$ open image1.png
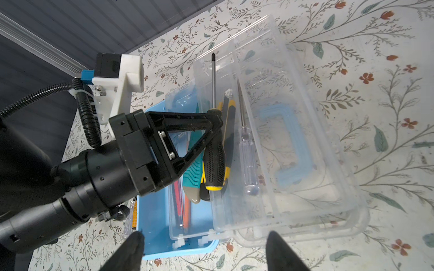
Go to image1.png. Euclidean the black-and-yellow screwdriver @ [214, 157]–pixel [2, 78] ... 834 millimetres
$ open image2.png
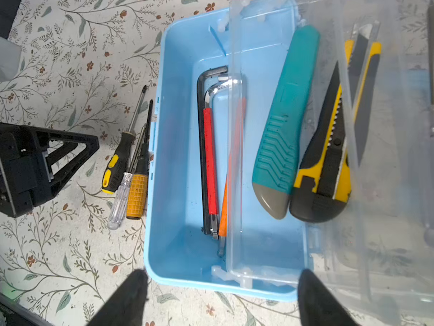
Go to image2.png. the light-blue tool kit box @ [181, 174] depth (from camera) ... 303 millimetres
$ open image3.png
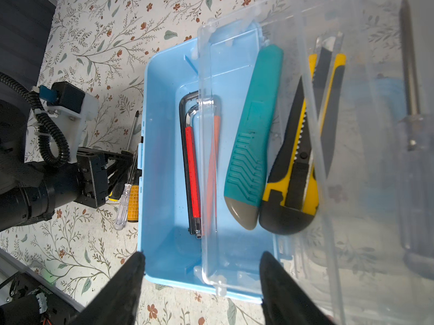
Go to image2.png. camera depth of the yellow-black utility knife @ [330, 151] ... 177 millimetres
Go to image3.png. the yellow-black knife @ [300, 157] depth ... 146 millimetres
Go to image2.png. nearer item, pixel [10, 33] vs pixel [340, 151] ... pixel [340, 151]
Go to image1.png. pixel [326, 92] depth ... 317 millimetres
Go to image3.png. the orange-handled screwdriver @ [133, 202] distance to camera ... 281 millimetres
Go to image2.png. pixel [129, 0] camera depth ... 419 millimetres
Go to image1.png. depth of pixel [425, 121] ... 252 millimetres
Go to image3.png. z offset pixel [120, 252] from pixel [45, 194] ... 116 millimetres
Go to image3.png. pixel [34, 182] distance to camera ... 165 millimetres
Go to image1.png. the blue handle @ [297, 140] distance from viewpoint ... 313 millimetres
